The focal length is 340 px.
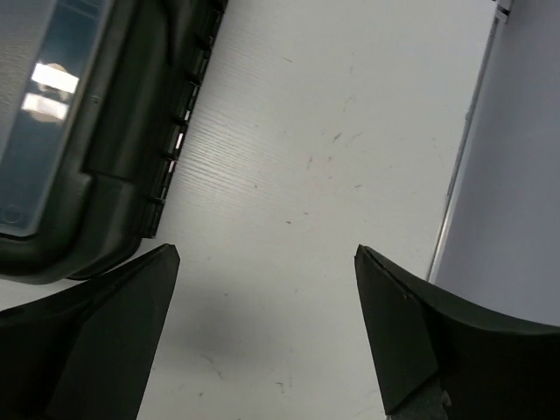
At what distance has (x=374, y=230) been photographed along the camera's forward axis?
39.7 centimetres

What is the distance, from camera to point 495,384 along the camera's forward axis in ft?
0.190

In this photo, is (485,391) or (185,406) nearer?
(485,391)

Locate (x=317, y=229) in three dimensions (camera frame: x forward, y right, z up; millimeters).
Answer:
(375, 40, -16)

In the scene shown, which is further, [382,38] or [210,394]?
[382,38]

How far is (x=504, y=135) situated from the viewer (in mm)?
440

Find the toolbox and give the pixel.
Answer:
(114, 131)

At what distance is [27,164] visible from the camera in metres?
0.168

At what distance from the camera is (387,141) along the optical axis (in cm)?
39.8

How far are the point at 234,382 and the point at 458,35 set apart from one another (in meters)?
0.489

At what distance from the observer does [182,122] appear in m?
0.323

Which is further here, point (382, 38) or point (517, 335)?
point (382, 38)

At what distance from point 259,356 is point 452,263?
0.269 metres

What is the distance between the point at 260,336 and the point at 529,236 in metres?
0.314

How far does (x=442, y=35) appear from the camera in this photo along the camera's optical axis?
41.8 cm

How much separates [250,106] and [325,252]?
174 millimetres

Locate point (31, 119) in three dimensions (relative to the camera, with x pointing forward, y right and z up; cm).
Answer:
(16.8, -12.3, 4.8)

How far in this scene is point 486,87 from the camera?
45.4 centimetres
